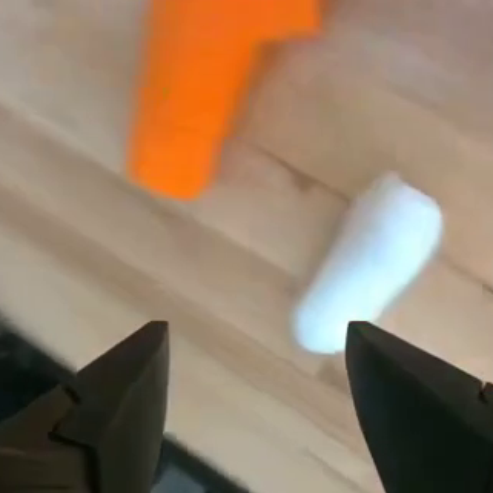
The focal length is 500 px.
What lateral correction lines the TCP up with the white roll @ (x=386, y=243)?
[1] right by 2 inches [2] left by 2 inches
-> 1
